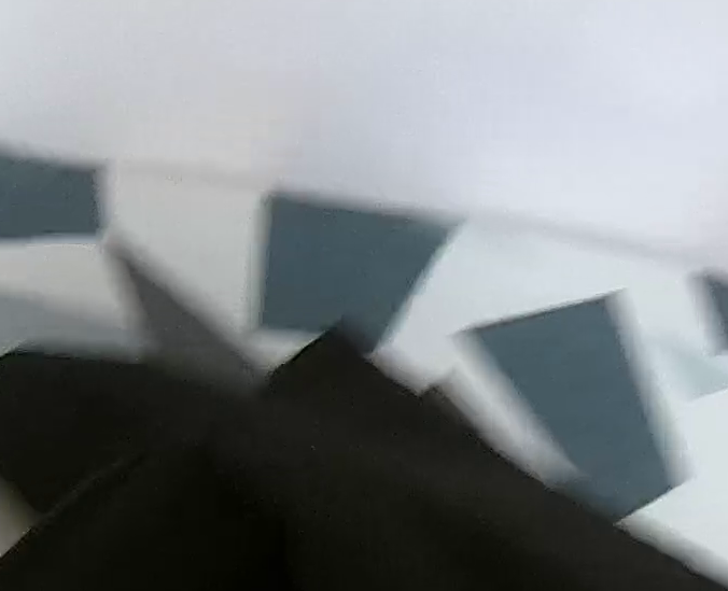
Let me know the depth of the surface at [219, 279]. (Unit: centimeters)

About 37.9 cm

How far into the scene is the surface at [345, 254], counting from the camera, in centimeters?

About 41.1 cm

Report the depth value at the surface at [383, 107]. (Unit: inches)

About 16.6 in

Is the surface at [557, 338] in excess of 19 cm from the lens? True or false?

True

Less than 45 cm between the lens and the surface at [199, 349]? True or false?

True

